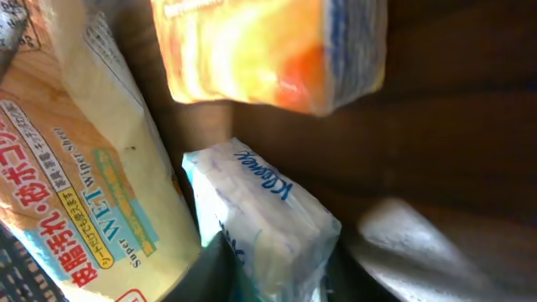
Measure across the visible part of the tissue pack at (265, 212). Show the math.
Actual size ≈ 2.8 cm
Endpoints: (230, 248), (295, 183)
Size in the image = √((295 − 230)² + (248 − 183)²) = 92 px
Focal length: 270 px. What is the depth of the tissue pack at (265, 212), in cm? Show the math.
Distance = focal length × actual size / size in the image = 270 × 2.8 / 92 = 8.2 cm
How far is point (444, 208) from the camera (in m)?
0.067
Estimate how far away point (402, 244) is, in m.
0.078
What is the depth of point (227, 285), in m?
0.076
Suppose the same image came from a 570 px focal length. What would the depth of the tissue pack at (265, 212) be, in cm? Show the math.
Distance = focal length × actual size / size in the image = 570 × 2.8 / 92 = 17.3 cm
